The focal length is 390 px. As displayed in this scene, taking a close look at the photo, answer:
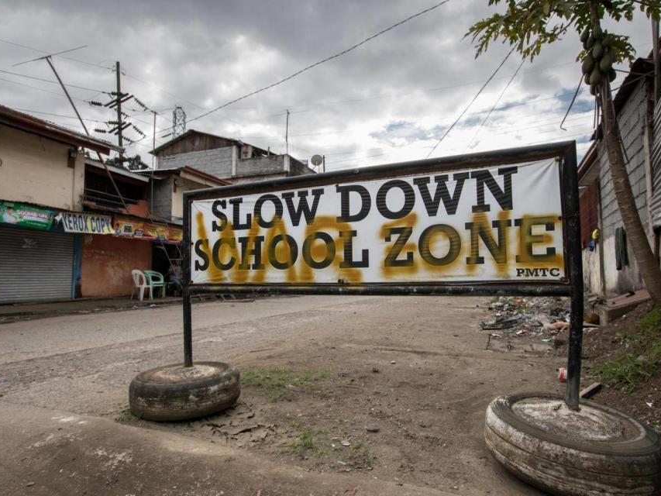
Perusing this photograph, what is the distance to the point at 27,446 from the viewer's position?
100 inches

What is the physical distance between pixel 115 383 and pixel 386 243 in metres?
3.26

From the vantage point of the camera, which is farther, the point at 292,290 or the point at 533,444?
the point at 292,290

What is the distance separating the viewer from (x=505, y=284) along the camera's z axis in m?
2.54

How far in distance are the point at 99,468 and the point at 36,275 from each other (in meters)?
13.7

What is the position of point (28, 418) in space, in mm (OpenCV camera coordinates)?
(-2342, 1318, 3029)

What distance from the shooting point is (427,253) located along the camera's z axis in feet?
9.17

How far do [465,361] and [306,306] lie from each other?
8.83 metres

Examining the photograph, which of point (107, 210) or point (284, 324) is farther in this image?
point (107, 210)

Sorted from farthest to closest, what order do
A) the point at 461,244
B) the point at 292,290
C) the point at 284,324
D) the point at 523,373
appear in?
1. the point at 284,324
2. the point at 523,373
3. the point at 292,290
4. the point at 461,244

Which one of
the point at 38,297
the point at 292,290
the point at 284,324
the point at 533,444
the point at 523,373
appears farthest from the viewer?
the point at 38,297

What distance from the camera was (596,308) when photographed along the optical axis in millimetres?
6602

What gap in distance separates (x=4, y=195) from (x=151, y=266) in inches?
257

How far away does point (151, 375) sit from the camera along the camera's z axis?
3112 millimetres

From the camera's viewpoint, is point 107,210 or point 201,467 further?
point 107,210

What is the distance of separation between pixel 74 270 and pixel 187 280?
1344 cm

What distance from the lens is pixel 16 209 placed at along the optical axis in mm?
10936

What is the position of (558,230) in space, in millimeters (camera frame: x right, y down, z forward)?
(1413, -108, 2427)

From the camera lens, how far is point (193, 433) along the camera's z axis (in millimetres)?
2722

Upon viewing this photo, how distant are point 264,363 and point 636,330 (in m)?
4.31

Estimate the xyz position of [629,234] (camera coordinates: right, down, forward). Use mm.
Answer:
(3411, -155, 4465)

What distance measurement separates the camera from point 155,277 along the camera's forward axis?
1780cm

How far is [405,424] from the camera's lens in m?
2.88
